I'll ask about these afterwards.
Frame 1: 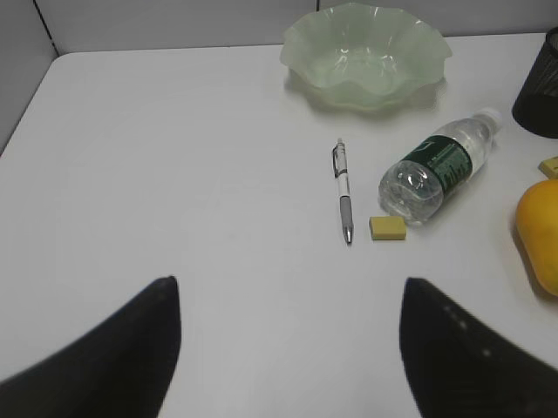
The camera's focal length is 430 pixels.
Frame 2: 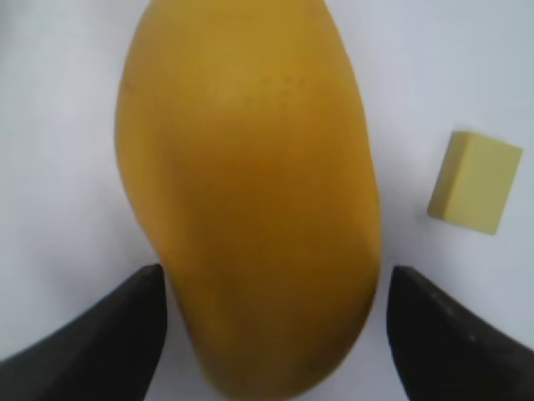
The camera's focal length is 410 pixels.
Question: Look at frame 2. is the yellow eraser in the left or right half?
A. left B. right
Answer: B

